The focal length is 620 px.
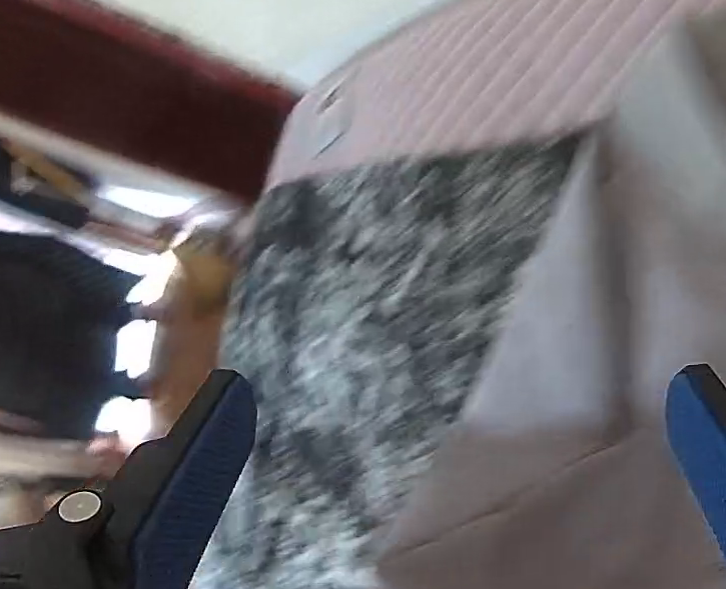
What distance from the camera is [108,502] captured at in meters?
0.083

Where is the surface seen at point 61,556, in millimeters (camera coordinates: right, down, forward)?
(-42, 36, 71)

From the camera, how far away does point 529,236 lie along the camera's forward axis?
1.296 ft

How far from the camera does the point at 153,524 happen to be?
82 millimetres

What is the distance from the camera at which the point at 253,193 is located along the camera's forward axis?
1.684 m

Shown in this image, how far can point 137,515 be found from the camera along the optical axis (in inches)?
3.22

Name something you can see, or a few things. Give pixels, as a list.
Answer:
- pink quilted cover (562,45)

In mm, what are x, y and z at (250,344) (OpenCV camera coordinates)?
(-129, 59, 699)

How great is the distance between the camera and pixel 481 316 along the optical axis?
1.367 ft

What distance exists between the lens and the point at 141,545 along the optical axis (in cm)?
7.8

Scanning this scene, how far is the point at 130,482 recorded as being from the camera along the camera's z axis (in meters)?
0.089
